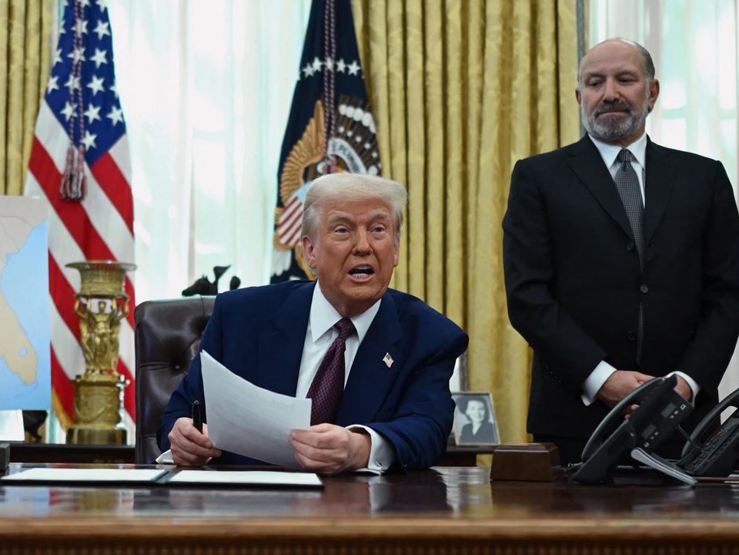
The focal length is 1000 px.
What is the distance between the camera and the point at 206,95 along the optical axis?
484 centimetres

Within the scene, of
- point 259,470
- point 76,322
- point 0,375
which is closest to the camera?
point 259,470

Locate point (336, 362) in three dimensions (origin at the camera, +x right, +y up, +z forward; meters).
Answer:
(-0.07, -0.19, 2.20)

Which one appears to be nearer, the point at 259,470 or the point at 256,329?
the point at 259,470

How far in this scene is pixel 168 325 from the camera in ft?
9.13

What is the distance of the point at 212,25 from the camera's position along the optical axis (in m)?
4.86

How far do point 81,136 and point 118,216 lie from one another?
0.41 m

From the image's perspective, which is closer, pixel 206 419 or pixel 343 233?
pixel 206 419

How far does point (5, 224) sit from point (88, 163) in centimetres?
85

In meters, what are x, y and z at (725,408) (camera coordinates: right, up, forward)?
(0.67, -0.24, 1.91)

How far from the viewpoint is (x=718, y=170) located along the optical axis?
297cm

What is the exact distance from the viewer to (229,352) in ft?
7.52

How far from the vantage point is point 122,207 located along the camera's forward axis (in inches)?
184

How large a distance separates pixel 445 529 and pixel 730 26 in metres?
4.45

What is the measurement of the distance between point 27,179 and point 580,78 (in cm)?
271

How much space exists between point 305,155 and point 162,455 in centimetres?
279

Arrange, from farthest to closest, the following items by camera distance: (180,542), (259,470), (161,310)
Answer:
(161,310) → (259,470) → (180,542)

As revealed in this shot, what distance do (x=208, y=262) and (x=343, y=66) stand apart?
3.72ft

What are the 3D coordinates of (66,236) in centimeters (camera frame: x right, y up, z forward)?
(-141, 19, 463)

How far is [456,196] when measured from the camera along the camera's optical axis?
4826 millimetres

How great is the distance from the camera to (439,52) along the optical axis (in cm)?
486

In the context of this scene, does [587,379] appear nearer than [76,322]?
Yes

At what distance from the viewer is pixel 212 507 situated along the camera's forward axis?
1231mm
